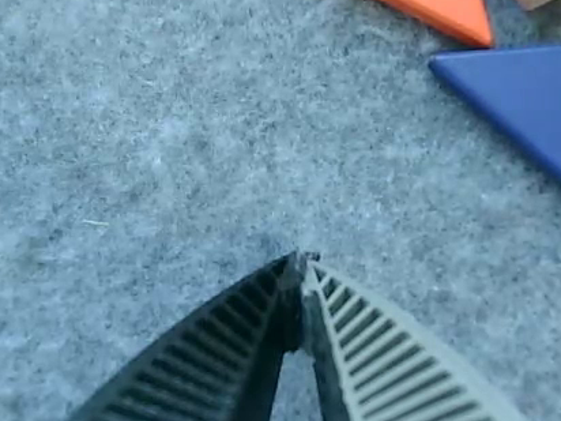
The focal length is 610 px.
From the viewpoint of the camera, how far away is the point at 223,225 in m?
0.14

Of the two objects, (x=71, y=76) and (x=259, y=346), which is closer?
(x=259, y=346)

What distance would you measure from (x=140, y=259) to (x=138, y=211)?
11mm

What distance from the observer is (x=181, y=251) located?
0.14m

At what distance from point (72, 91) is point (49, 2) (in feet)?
0.08

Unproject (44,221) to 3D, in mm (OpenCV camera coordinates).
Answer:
(-56, 2, 153)

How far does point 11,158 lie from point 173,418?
95 mm

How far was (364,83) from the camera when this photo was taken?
135 millimetres

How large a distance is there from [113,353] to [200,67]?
2.73 inches

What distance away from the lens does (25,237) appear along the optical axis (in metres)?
0.15

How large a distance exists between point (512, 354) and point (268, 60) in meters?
0.08

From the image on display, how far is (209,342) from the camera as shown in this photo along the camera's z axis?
10.2cm

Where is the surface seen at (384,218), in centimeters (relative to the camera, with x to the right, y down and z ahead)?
(2.3, 0.2, 13.3)

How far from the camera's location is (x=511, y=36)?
0.420 feet

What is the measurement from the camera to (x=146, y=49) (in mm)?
148

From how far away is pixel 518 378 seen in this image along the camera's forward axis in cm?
12.6

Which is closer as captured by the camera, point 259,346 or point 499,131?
point 259,346

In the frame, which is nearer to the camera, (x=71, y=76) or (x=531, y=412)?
(x=531, y=412)

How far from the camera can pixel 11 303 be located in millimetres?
155

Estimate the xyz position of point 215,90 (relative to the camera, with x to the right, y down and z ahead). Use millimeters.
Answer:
(-15, -28, 143)

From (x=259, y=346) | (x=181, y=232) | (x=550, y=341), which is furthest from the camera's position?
(x=181, y=232)

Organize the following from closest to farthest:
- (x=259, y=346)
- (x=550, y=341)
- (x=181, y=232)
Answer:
1. (x=259, y=346)
2. (x=550, y=341)
3. (x=181, y=232)
